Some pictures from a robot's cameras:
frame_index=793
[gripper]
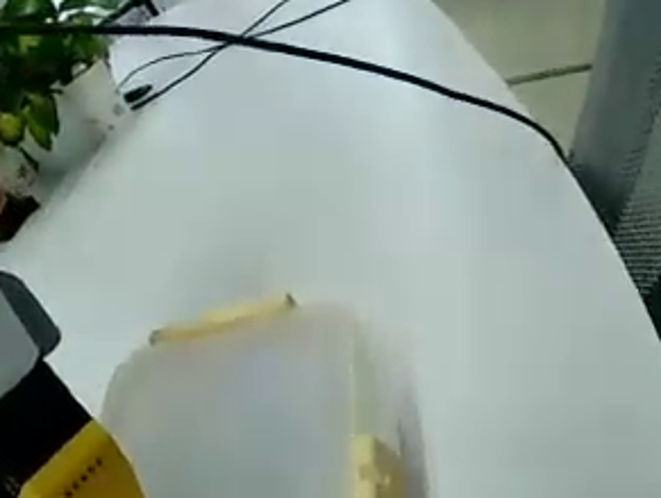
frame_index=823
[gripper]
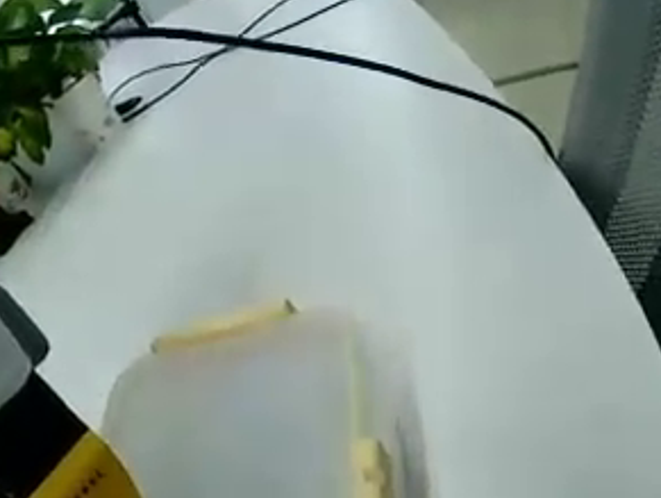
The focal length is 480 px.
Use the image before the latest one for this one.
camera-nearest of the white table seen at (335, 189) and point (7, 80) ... the white table seen at (335, 189)
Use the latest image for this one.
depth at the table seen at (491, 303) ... 22 cm
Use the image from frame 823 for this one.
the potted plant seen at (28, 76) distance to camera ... 55 cm
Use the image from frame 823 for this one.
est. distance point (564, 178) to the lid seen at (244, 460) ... 24 cm
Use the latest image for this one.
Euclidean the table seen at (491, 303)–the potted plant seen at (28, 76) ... 65 cm
